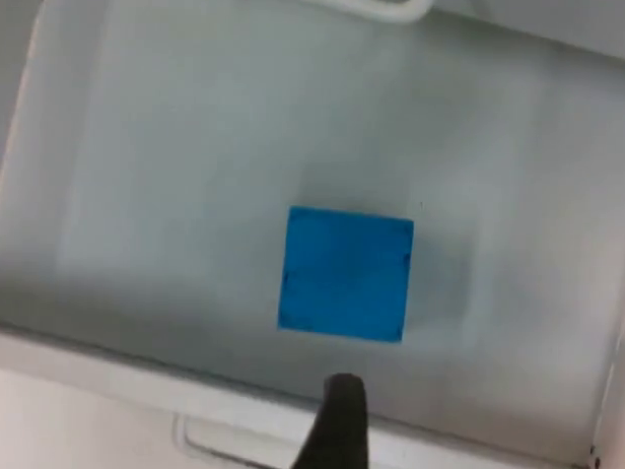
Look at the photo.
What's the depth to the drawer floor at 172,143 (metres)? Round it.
0.32

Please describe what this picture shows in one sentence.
The picture shows a blue, square-faced block resting inside a pale grey container with white handles, while a dark object is partly visible at the bottom edge.

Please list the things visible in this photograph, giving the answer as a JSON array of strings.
["blue square block", "pale grey container", "white handles", "dark object at the bottom edge"]

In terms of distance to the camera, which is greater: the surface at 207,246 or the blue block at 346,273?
surface at 207,246

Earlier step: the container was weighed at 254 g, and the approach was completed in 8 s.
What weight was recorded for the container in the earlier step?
254 g

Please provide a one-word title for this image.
Block

